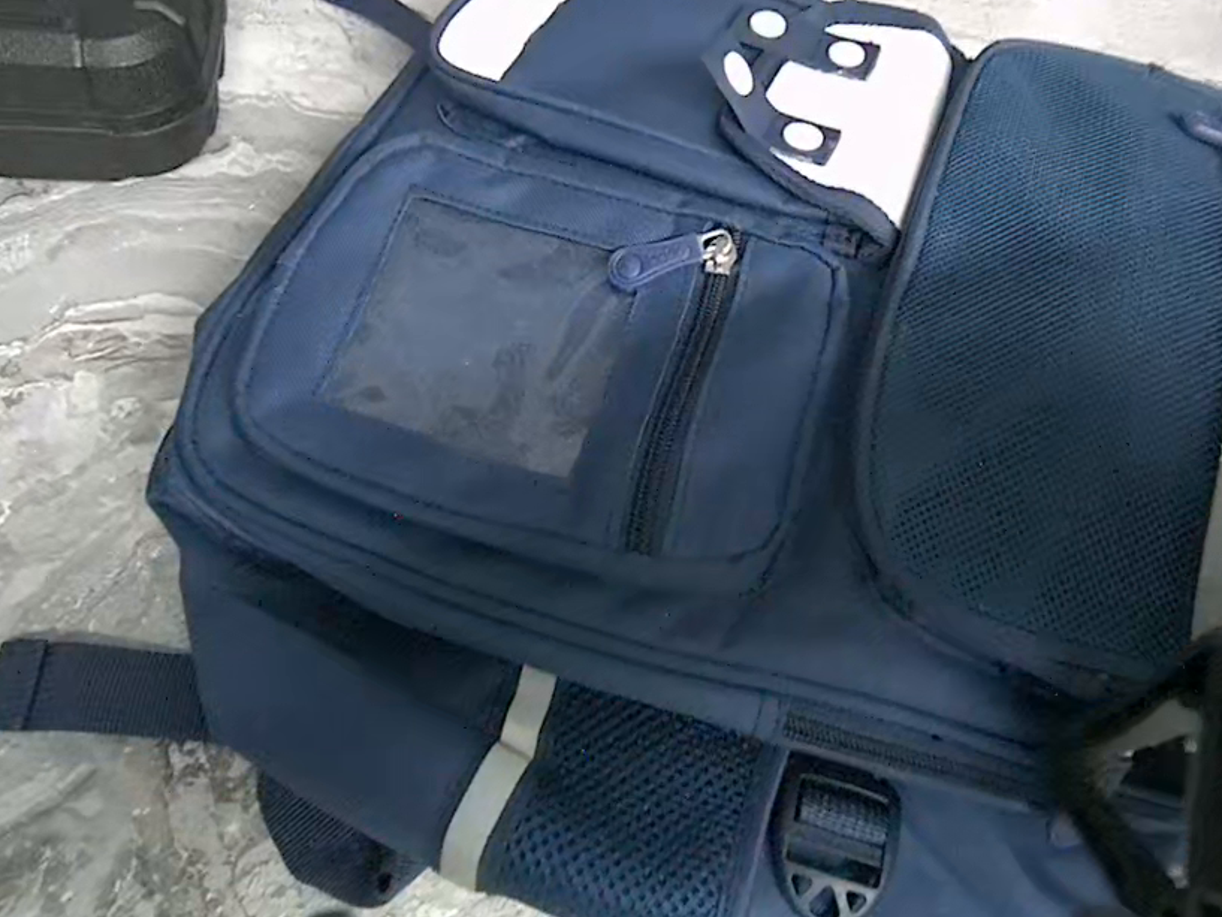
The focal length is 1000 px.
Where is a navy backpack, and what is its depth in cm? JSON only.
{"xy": [753, 428], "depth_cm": 29.3}
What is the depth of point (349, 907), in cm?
29.5
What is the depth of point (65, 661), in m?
0.306
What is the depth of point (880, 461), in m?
0.282
